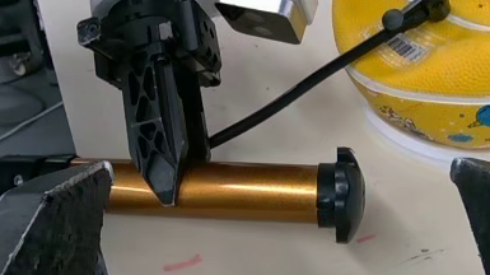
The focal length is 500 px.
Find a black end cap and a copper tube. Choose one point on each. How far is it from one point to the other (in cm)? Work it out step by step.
Black end cap: at (341, 182), depth: about 22.8 cm
Copper tube: at (225, 191), depth: about 23.5 cm
Gap across the image: about 5.3 cm
Depth gap = 23.5 - 22.8 = 0.7 cm
Distance = sqrt(gap across the image^2 + depth gap^2) = sqrt(5.3^2 + 0.7^2) = 5.3 cm
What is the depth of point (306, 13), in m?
0.237
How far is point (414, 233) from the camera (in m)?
0.267
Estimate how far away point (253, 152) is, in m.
0.316
